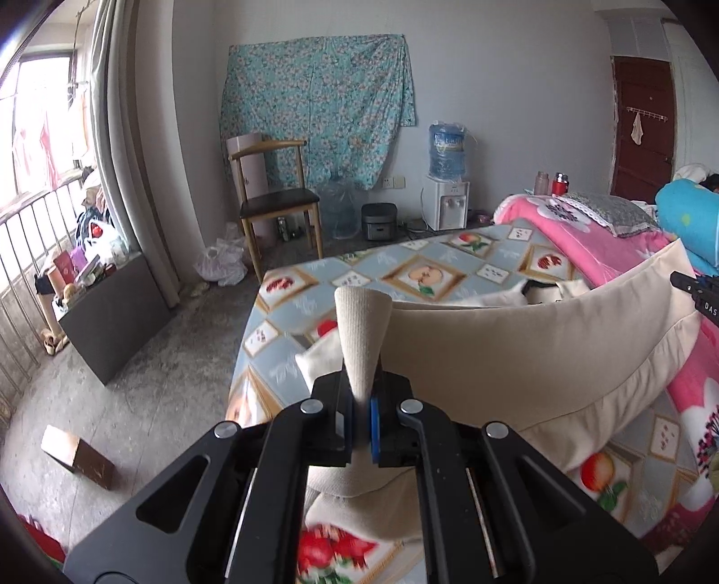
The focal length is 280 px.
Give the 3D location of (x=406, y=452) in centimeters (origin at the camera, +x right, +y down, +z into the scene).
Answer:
(1.3, 4.6, 6.5)

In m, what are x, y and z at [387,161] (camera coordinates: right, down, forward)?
(0.191, -0.909, 1.859)

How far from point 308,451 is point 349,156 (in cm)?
198.1

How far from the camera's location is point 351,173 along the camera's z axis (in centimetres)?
185.6

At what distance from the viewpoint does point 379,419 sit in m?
0.076

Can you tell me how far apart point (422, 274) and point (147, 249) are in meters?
1.342

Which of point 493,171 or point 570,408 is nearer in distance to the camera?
point 570,408

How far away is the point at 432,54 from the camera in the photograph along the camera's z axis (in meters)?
1.413

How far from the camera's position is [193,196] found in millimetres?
1296

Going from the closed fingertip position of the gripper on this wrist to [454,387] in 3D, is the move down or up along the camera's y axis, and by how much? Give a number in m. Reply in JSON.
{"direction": "down", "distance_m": 0.020}

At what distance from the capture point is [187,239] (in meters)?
1.400

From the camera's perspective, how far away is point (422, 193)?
2.003m

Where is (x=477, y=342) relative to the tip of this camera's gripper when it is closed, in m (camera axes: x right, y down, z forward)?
(0.067, -0.002, 0.016)

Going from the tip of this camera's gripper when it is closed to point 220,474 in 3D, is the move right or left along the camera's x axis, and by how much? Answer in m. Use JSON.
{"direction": "left", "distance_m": 0.033}

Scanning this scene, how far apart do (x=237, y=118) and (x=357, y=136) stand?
0.869 metres

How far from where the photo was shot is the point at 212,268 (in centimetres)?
143.2

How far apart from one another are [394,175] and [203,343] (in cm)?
166.1

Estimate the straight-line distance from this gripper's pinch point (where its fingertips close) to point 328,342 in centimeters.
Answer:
25.4

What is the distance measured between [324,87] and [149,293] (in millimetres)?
1648

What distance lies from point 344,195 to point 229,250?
2.704ft

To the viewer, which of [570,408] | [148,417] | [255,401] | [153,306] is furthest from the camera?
[153,306]

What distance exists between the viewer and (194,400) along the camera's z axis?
2.716 ft

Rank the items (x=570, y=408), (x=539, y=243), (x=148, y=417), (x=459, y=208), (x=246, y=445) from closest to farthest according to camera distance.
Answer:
(x=246, y=445) < (x=570, y=408) < (x=539, y=243) < (x=148, y=417) < (x=459, y=208)

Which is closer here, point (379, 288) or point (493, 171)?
point (379, 288)

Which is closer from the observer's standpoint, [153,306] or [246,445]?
[246,445]

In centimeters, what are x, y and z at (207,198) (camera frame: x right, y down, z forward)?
(-93.6, -53.3, 143.9)

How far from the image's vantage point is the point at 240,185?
1.407 metres
